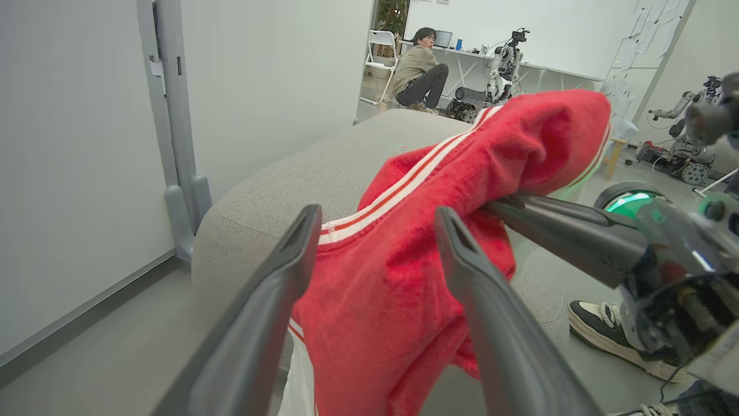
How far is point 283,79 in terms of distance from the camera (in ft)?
2.823

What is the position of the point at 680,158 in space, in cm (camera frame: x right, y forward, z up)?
(275.5, 238.9, 35.0)

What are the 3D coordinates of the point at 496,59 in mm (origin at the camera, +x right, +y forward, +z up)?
(1173, 2633, 1300)

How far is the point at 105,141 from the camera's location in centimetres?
46.5

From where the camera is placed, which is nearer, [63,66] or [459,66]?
[63,66]

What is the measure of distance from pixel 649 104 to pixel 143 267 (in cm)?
367.2

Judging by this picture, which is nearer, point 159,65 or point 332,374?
point 332,374

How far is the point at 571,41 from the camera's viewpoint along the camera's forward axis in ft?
9.918

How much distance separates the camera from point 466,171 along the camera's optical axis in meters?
0.124

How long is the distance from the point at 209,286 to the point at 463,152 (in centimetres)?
42.8

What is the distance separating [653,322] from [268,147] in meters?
0.931

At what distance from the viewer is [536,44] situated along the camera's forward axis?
3.189m

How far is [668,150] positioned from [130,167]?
3.742 m

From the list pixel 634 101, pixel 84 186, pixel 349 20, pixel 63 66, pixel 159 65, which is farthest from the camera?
pixel 634 101

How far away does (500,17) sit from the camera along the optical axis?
10.670 feet

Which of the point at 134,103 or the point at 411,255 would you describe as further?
the point at 134,103

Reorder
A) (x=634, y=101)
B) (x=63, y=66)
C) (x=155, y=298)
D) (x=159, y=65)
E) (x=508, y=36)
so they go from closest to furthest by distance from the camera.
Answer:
(x=63, y=66) < (x=159, y=65) < (x=155, y=298) < (x=634, y=101) < (x=508, y=36)

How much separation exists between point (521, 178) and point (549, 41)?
12.985 ft

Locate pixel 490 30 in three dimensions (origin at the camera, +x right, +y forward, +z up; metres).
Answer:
(1.431, 3.355, 2.004)

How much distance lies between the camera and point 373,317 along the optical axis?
10.9cm

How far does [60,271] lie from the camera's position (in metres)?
0.448

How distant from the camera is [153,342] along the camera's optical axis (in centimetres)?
53.8

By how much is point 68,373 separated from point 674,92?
3.863 metres
